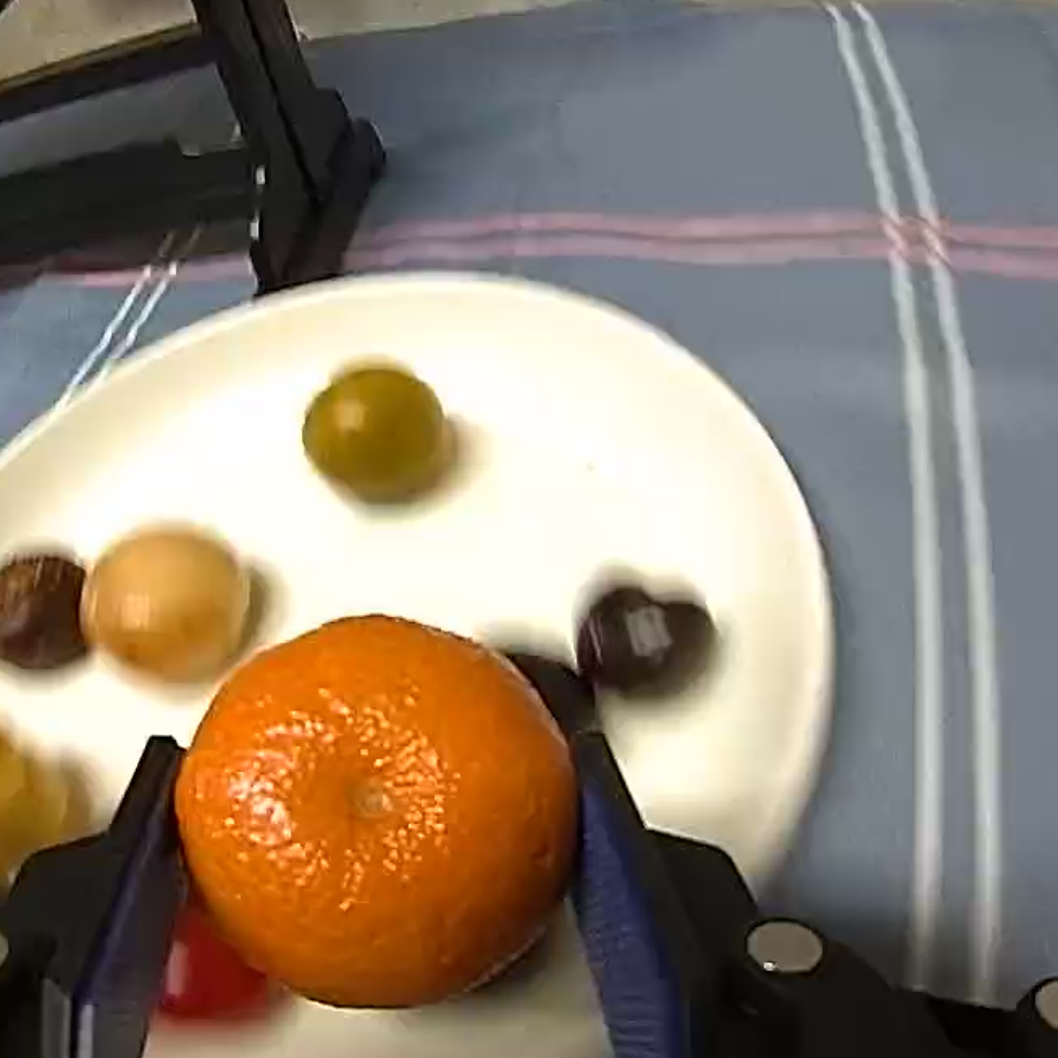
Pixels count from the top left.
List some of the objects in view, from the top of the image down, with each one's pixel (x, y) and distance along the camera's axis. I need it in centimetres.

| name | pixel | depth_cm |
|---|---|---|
| green round fruit | [378, 433] | 26.5 |
| yellow fruit | [170, 603] | 24.6 |
| dark purple fruit | [633, 640] | 20.8 |
| red tomato | [204, 979] | 17.8 |

